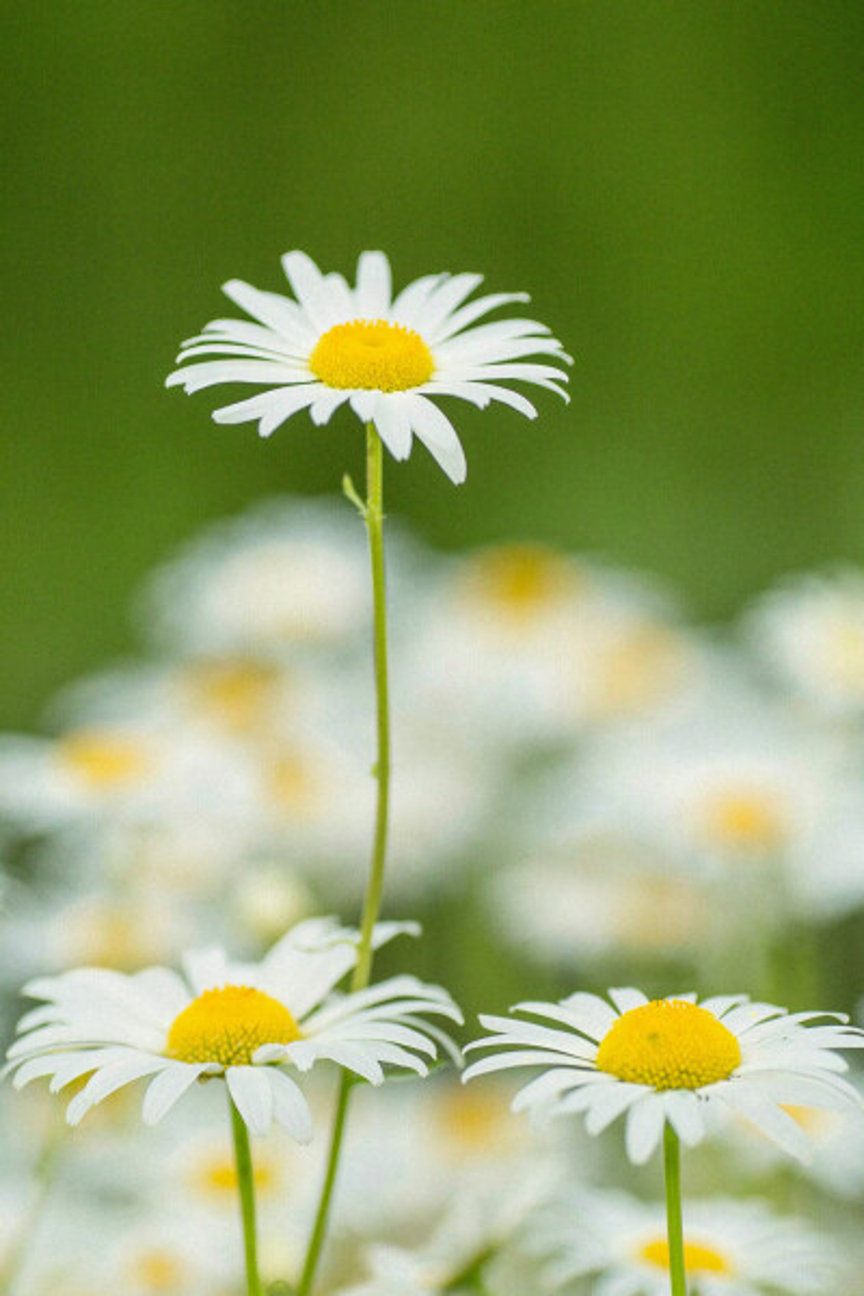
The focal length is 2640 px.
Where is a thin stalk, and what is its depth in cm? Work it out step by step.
Position in the image: (383, 819)
Edges: (305, 1292), (370, 424)
Span in pixels = √((370 − 305)² + (1292 − 424)²) = 870 px
Physical span ≈ 12.0 cm
Depth = focal length × physical span ÷ span in pixels = 2640 × 12.0 ÷ 870 = 36.4 cm
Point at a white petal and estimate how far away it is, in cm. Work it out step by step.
Position in the image: (268, 407)
Edges: (214, 422), (320, 389)
Span in pixels = √((320 − 214)² + (422 − 389)²) = 111 px
Physical span ≈ 1.5 cm
Depth = focal length × physical span ÷ span in pixels = 2640 × 1.5 ÷ 111 = 35.7 cm
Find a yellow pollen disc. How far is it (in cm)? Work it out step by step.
Position in the image: (668, 1046)
Edges: (601, 1046), (739, 1048)
Span in pixels = √((739 − 601)² + (1048 − 1046)²) = 138 px
Physical span ≈ 1.8 cm
Depth = focal length × physical span ÷ span in pixels = 2640 × 1.8 ÷ 138 = 34.4 cm
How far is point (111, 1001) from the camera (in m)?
0.378
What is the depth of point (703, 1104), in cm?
33.4
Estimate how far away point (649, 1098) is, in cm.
33.4
